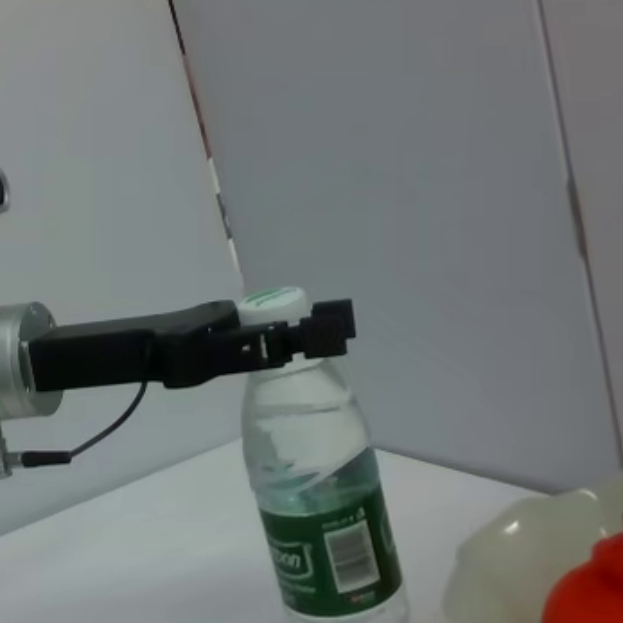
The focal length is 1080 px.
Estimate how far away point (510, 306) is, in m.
0.703
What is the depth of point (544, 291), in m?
0.671
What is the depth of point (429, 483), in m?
0.806
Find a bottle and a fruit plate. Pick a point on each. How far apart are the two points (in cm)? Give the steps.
Bottle: at (311, 462), depth ≈ 51.2 cm
Fruit plate: at (543, 537), depth ≈ 58.0 cm
Gap across the image ≈ 14.0 cm
Depth gap = 58.0 - 51.2 = 6.8 cm
Distance = sqrt(gap across the image^2 + depth gap^2) = sqrt(14.0^2 + 6.8^2) = 15.6 cm
